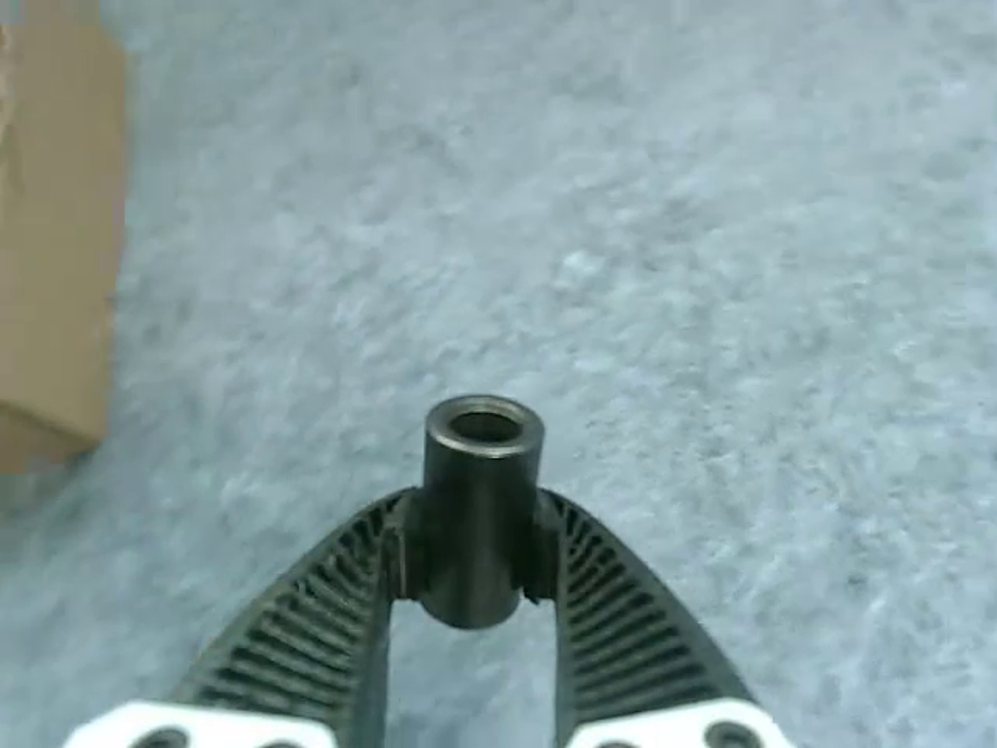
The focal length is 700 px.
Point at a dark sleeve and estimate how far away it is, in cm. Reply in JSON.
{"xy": [480, 505], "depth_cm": 10.8}
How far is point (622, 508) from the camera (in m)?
0.165
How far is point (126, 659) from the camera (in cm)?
17.2
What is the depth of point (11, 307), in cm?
17.1
